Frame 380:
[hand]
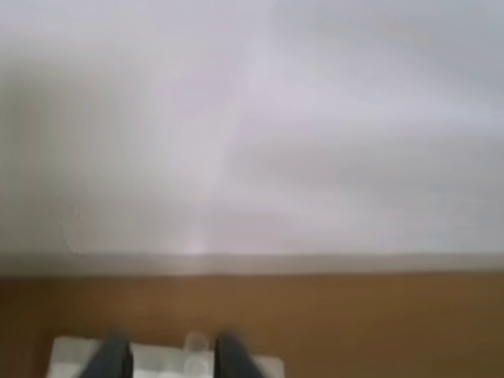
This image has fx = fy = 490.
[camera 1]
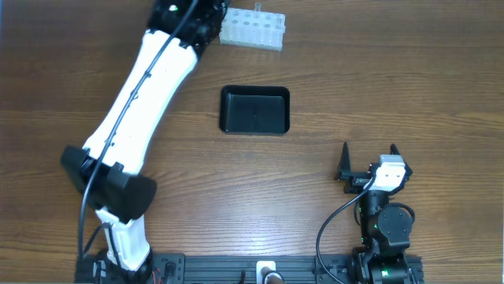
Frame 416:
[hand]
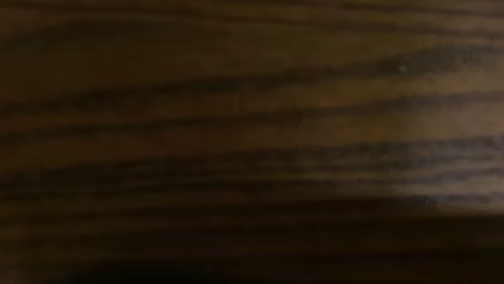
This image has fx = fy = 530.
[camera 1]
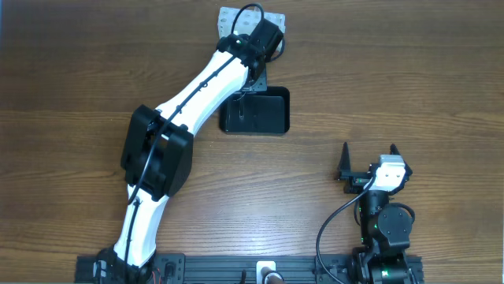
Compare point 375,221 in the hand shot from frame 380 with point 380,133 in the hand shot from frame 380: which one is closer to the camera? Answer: I'd say point 380,133 in the hand shot from frame 380.
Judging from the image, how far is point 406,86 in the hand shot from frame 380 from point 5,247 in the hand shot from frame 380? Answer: approx 0.391 m
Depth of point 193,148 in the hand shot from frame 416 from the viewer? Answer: Point 193,148 in the hand shot from frame 416 sits about 0.157 m away.
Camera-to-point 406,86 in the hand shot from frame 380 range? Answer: Roughly 0.377 m.
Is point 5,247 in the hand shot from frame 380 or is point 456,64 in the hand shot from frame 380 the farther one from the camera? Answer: The more distant is point 5,247 in the hand shot from frame 380.
